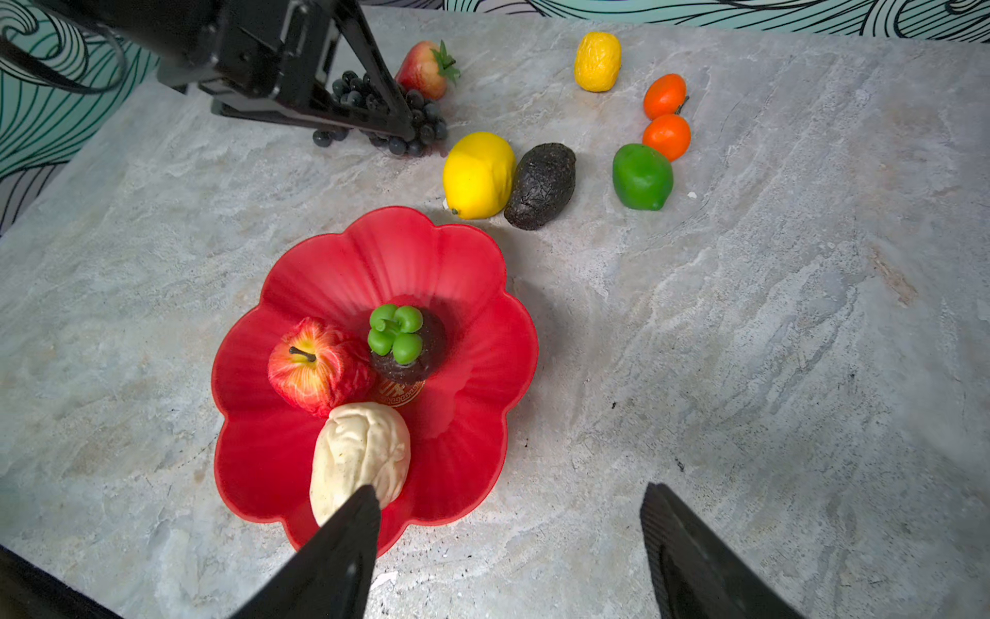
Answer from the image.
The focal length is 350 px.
Prompt: A curtain drawn across the picture starting from the right side would cover which first, the avocado at pixel (544, 170) or the red apple at pixel (321, 375)? Answer in JSON.
Response: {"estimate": "the avocado"}

Prompt: Cutting the photo along a vertical line between the lemon at pixel (479, 168) and the red apple at pixel (321, 375), which half, right or left, would the red apple at pixel (321, 375) end up in? Answer in JSON.
Response: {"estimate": "left"}

